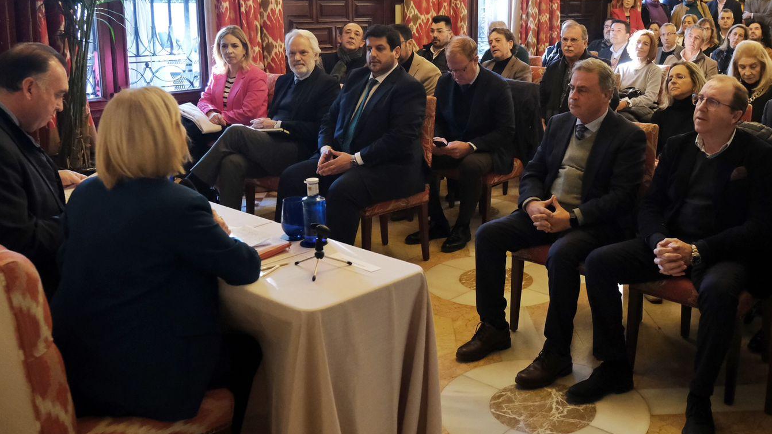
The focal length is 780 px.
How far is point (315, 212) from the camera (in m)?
2.486
